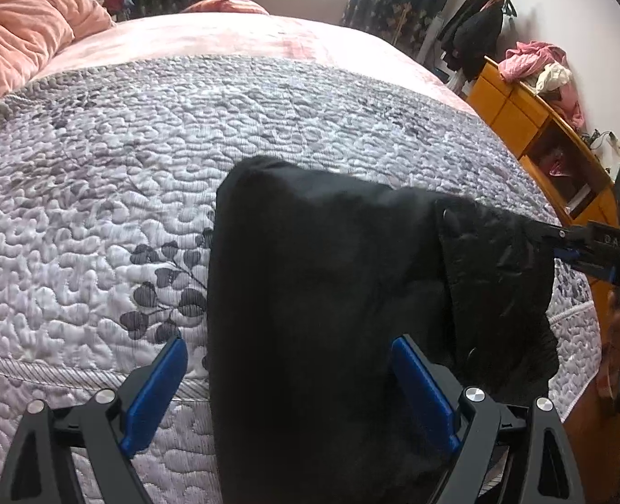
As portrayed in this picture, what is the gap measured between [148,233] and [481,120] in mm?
963

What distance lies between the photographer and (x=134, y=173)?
247mm

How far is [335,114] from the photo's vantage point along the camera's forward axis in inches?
15.91

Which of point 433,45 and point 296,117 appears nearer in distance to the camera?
point 296,117

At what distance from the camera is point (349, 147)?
0.354 metres

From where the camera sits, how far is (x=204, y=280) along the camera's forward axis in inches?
8.19

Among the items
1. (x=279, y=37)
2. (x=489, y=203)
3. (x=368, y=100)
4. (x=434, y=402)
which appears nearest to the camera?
(x=434, y=402)

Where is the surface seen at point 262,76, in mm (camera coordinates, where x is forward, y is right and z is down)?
(444, -82, -333)

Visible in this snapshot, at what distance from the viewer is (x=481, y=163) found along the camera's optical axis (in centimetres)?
47.7

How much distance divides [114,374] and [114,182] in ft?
0.637

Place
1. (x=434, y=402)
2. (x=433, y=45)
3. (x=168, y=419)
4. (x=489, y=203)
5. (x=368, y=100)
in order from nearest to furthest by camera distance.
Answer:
(x=434, y=402)
(x=168, y=419)
(x=489, y=203)
(x=368, y=100)
(x=433, y=45)

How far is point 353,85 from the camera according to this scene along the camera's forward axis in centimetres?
51.7

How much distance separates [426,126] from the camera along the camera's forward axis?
0.492 metres

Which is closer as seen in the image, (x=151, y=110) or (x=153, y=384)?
(x=153, y=384)

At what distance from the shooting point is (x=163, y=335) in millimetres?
181

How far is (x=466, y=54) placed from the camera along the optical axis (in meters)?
1.658

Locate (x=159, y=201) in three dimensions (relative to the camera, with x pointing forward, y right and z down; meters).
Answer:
(0.236, -0.144, -0.050)

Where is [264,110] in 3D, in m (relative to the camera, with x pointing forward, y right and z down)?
(0.361, -0.063, -0.206)

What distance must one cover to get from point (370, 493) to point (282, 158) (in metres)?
0.312

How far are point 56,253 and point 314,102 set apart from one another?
0.420 m

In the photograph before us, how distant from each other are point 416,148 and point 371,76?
0.338m

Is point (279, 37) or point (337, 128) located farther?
point (279, 37)

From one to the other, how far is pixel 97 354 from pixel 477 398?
23.9cm
